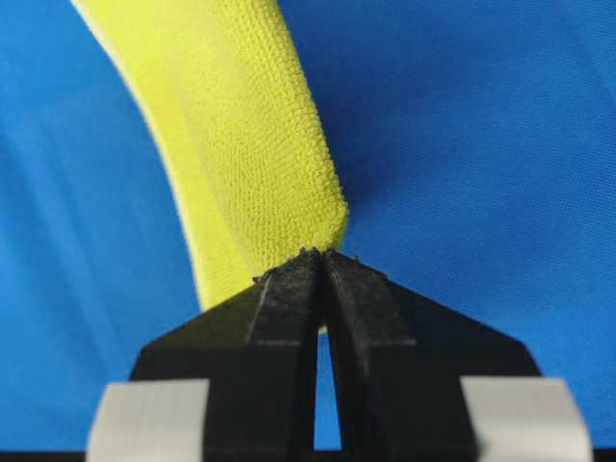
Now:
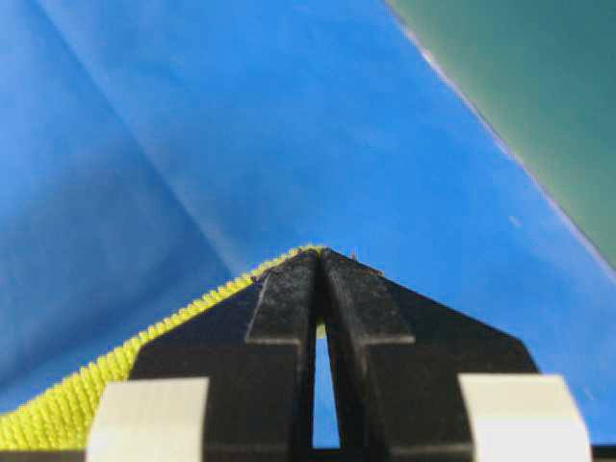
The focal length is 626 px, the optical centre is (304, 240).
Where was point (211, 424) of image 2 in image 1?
on the gripper
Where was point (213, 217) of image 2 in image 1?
out of view
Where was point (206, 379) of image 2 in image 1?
on the gripper
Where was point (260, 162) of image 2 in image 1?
out of view
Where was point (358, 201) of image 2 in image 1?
out of view
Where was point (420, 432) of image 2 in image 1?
on the gripper
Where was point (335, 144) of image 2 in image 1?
out of view
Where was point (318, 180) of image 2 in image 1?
out of view
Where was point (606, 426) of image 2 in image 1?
out of view
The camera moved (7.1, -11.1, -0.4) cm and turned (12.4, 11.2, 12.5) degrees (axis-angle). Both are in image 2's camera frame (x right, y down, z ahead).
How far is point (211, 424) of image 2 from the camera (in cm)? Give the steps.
Same point in image 1: it moves with the camera, so can't triangulate
Depth by eye ≈ 7.6 cm
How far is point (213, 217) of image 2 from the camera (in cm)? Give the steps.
Same point in image 1: out of view, so can't triangulate
Depth by eye ≈ 35.8 cm
